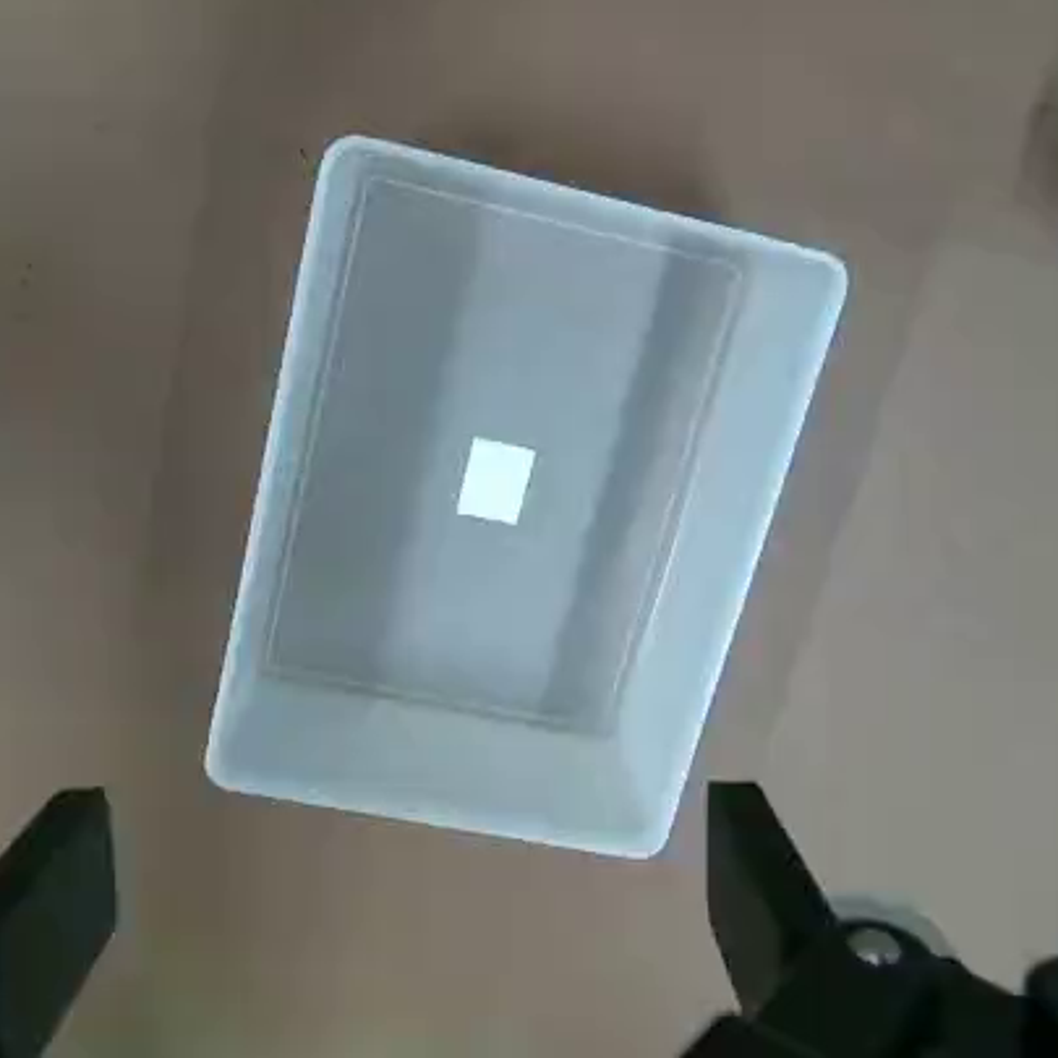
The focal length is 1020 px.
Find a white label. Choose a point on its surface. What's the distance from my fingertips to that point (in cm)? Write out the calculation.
Where the fingertips would meet: pixel (418, 790), depth ≈ 15.6 cm
White label: pixel (497, 471), depth ≈ 57.5 cm
Forward = object depth - fingertip depth = 57.5 - 15.6 = 41.9 cm
Right of the fingertips ≈ 2.2 cm
Down from the fingertips ≈ -3.4 cm
Total distance = √(forward² + right² + down²) = √(41.9² + 2.2² + (-3.4)²) = 42.1 cm
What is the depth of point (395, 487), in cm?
57.4
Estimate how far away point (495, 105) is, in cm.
52.5
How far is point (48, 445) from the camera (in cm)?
55.6
